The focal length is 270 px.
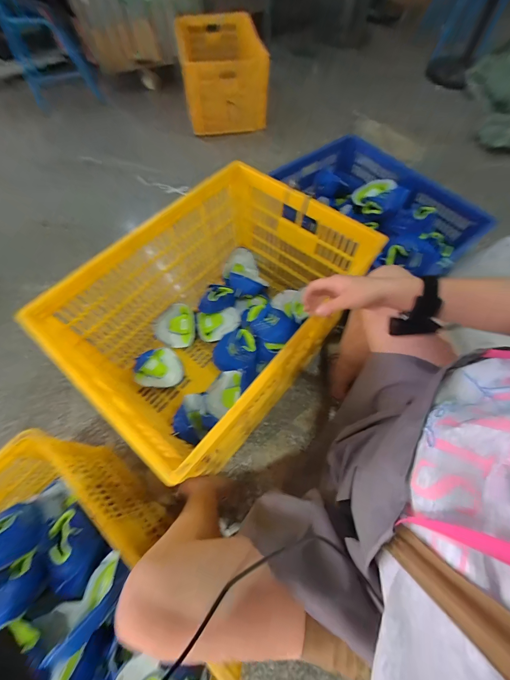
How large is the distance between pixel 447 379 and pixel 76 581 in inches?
27.00

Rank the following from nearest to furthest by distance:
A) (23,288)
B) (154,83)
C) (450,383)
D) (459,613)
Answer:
(459,613), (450,383), (23,288), (154,83)

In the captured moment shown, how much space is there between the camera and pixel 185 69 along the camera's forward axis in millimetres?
1583

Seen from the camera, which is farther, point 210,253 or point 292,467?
point 210,253

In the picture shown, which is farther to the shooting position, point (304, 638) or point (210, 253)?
point (210, 253)

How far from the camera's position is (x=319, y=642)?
0.337 meters

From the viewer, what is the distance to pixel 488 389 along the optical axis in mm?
221

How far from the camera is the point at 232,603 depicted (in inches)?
13.06

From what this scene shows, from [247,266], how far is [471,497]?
3.170 feet

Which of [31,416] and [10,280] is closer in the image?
[31,416]

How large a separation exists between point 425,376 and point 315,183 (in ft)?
2.963

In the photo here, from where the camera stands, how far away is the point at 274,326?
33.30 inches

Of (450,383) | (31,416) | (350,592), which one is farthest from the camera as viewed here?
(31,416)

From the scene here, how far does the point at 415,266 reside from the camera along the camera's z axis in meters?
0.803

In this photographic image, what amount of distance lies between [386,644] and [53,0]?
3.070 meters

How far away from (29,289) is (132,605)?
3.887 ft

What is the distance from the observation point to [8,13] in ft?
4.941

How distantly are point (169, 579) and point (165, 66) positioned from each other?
9.167ft

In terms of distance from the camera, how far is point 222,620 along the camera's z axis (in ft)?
1.048

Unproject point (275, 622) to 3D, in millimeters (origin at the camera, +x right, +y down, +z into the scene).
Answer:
(26, 352, 338)

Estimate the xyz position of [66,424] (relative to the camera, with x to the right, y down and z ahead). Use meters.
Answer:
(-0.588, 0.264, 0.844)

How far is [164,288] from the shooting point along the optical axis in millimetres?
847

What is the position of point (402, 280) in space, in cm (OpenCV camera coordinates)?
(21.4, -8.7, 39.5)
